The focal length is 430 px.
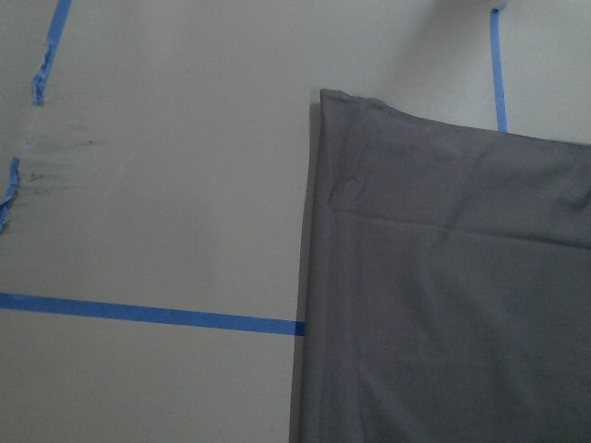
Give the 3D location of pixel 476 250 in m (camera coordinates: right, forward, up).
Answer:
(0.151, 0.358, -0.022)

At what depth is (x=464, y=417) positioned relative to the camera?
31.3cm

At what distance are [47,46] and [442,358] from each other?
39.0 centimetres

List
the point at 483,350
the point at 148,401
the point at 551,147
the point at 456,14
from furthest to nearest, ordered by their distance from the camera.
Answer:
the point at 456,14, the point at 551,147, the point at 483,350, the point at 148,401

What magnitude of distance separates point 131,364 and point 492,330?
269 millimetres

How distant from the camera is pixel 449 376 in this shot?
0.32m

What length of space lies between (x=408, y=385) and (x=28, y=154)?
1.055ft

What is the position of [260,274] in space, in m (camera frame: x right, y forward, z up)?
(-0.026, 0.316, -0.037)

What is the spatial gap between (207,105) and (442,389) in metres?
0.28

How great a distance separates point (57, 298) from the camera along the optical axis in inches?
11.18

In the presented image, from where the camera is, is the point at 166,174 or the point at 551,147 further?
the point at 551,147

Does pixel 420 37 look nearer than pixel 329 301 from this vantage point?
No

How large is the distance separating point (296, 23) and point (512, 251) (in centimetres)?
27.7

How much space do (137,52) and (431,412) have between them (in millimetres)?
360

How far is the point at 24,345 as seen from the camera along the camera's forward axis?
27.2 cm

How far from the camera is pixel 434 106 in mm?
395

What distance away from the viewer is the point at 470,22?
43.8 centimetres

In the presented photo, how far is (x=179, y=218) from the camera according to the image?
317 millimetres

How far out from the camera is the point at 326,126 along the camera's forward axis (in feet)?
1.19

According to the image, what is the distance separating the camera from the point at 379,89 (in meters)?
0.39

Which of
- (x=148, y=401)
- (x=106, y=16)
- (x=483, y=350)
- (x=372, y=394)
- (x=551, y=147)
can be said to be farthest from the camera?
(x=551, y=147)

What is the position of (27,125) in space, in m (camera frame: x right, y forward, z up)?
(-0.197, 0.314, 0.073)

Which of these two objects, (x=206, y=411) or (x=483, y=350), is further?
(x=483, y=350)
